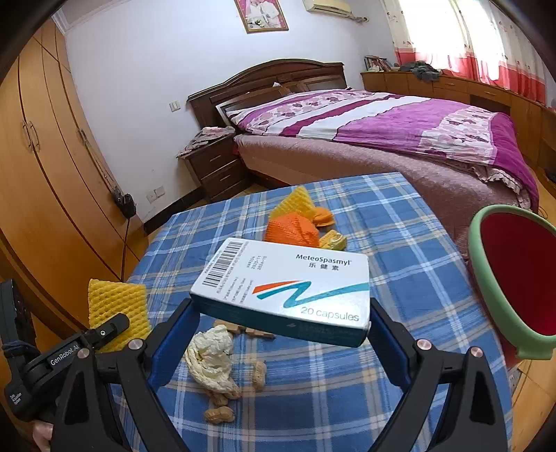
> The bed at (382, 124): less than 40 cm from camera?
no
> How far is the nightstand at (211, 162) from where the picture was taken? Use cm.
roughly 158 cm
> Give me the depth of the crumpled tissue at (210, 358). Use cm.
roughly 17 cm
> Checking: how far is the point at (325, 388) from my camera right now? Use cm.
roughly 16 cm
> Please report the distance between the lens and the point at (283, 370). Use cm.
roughly 18 cm
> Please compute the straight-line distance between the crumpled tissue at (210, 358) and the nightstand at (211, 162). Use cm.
roughly 166 cm
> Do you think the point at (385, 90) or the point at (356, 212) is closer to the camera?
the point at (356, 212)
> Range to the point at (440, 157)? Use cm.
roughly 52 cm
